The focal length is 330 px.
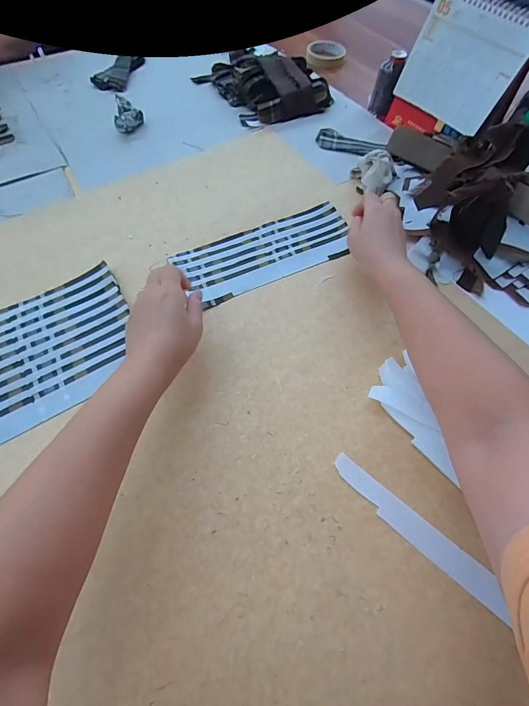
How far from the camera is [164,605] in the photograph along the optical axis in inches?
11.00

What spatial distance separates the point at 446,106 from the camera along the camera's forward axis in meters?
0.534

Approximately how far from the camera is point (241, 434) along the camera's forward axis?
354 mm

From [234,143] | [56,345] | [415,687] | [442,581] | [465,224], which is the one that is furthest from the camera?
[234,143]

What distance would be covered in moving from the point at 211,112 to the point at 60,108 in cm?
27.1

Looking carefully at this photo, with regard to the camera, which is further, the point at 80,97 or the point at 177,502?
the point at 80,97

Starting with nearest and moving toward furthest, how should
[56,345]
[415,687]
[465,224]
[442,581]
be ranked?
[415,687] → [442,581] → [56,345] → [465,224]

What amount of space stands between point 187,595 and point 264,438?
0.150 meters

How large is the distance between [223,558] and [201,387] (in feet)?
0.549

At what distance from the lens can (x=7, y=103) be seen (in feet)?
1.963

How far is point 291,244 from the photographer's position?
1.575 feet

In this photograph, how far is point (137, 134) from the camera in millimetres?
589

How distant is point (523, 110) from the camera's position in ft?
1.541

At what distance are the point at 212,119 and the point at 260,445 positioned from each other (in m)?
0.605

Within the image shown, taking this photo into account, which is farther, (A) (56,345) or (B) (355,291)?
(B) (355,291)

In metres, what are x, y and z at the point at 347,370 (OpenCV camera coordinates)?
(0.099, 0.020, 0.393)

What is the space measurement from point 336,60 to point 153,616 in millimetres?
983

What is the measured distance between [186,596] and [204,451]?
0.121 meters

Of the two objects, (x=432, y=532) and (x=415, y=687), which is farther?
(x=432, y=532)

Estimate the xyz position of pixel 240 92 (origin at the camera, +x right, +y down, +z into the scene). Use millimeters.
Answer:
(-45, -489, 624)

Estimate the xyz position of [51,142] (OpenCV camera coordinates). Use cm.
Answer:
(-36.0, -35.7, 56.2)

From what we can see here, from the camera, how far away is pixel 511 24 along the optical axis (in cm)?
44.3

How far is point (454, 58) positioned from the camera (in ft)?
1.647
